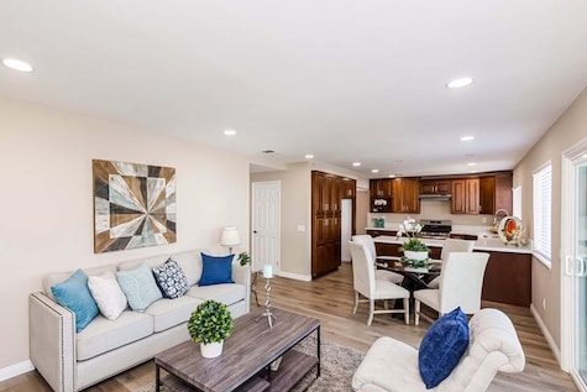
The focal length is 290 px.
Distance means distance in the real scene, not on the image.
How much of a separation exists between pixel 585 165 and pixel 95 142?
14.8 feet

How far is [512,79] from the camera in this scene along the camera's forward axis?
7.62ft

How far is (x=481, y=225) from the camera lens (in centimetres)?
780

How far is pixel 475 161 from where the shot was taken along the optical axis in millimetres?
6090

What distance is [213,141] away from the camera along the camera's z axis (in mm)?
4043

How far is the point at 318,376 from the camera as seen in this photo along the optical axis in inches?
98.0

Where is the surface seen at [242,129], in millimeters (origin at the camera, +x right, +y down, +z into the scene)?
(-634, -792, 3452)

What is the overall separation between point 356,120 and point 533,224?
3336mm

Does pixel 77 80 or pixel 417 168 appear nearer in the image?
pixel 77 80

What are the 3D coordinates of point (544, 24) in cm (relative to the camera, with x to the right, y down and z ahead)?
(125, -86, 164)

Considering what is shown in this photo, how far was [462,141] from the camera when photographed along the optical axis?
4.30 metres

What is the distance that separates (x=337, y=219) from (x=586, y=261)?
14.5 ft

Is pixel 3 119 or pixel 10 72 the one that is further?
pixel 3 119

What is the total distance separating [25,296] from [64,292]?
57cm

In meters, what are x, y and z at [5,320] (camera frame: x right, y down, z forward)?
(-2.47, 1.07, 2.21)

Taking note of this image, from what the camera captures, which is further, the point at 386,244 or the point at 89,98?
the point at 386,244

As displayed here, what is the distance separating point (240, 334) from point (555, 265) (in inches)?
125

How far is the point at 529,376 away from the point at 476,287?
0.93m

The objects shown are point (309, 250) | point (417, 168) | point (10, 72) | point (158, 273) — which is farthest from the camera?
point (417, 168)

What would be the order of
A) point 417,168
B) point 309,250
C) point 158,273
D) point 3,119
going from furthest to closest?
point 417,168, point 309,250, point 158,273, point 3,119

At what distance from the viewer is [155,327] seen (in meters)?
2.55

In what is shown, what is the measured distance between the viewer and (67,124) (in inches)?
105

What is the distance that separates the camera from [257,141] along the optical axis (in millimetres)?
4082
